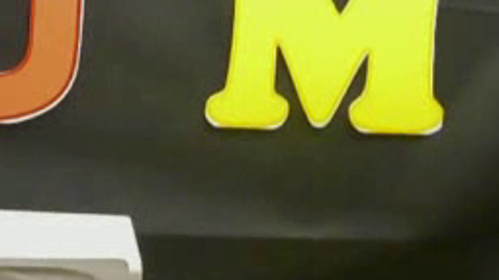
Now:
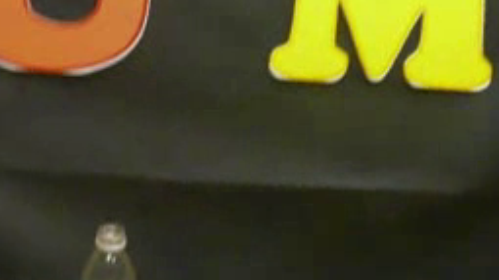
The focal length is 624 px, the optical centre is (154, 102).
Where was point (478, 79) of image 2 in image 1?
[428, 122]
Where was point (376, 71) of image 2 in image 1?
[319, 116]
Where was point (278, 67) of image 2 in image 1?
[215, 115]
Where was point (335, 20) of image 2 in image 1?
[274, 64]
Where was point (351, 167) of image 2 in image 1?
[293, 214]
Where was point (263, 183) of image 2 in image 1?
[200, 231]
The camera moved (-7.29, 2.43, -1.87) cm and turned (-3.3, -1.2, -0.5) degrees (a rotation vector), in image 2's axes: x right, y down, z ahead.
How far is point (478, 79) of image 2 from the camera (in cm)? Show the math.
Match in image 1: (428, 122)
Lens distortion: too large to triangulate
Estimated depth ≈ 82.5 cm
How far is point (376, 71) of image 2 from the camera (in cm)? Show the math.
Match in image 1: (319, 116)
Lens distortion: too large to triangulate
Estimated depth ≈ 83.5 cm
